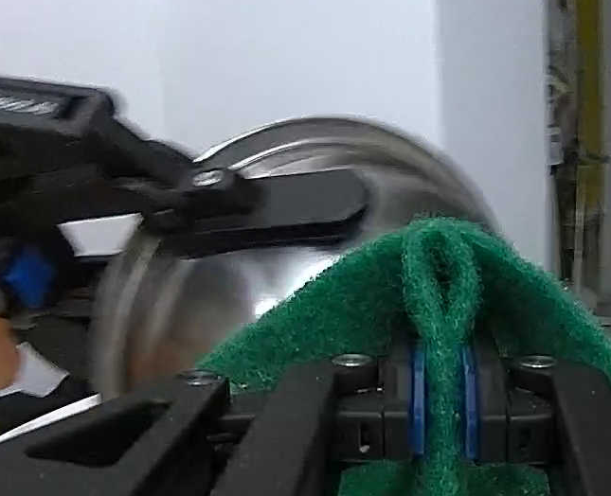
So how far away from us is pixel [347, 284] in this picture?
0.118 m
Find the depth of pixel [582, 84].
2.165 m
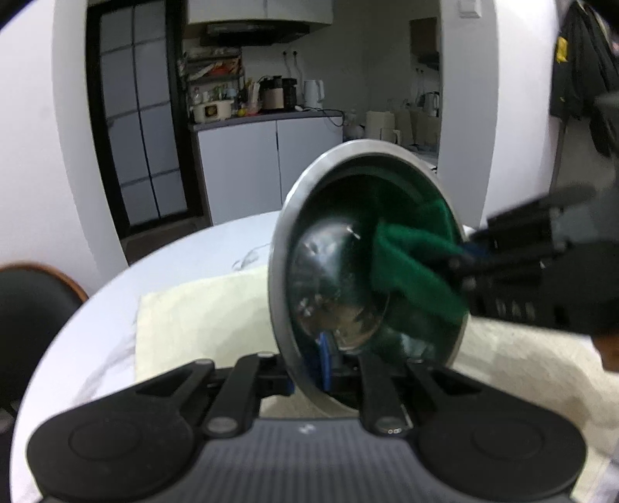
So how far away from us is pixel [225, 243] in this picture?
0.331 m
Find the depth of pixel [370, 67].
1.993 m
